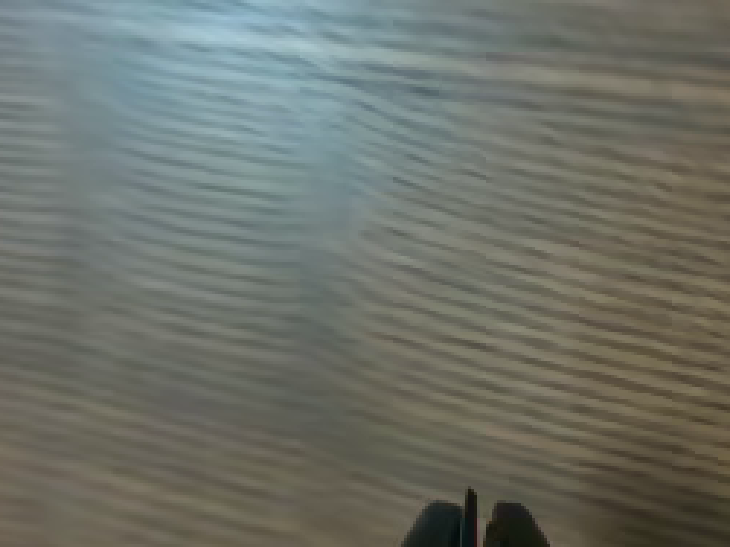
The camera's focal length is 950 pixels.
Q: Tell me the distance from the viewpoint to the surface at (10, 210). Roughly is fine.
A: roughly 141 mm
Q: From this vantage point, how far off is the surface at (193, 94)? Roughly is fine.
A: roughly 128 mm
Q: I need the actual distance from the surface at (39, 190) to the surface at (193, 94), not the on-screen one. Roughly is fine.
A: roughly 28 mm
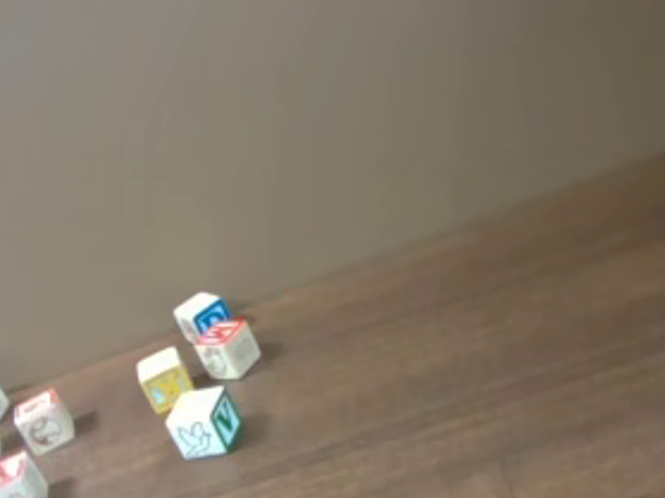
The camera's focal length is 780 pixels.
Q: Tell me the distance from the viewpoint to the surface at (399, 117). Roughly is fine.
A: roughly 597 mm
Q: From this vantage point, how far off is the surface at (616, 487)? Roughly is fine.
A: roughly 331 mm
Q: I need the actual distance from the surface at (334, 377) to the surface at (225, 110), not the on-screen one. Roughly is fine.
A: roughly 223 mm
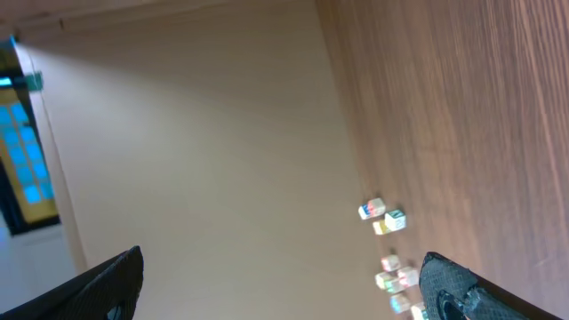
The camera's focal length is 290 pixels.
Q: Tell me the distance from the viewpoint to the surface at (515, 151). Roughly is fine.
A: roughly 319 mm
Q: From this vantage point, how far off is the surface at (372, 43)? Roughly is fine.
A: roughly 550 mm
Q: I need the actual distance from the surface at (518, 18) to the surface at (260, 209), not the on-screen one. Roughly is fine.
A: roughly 616 mm
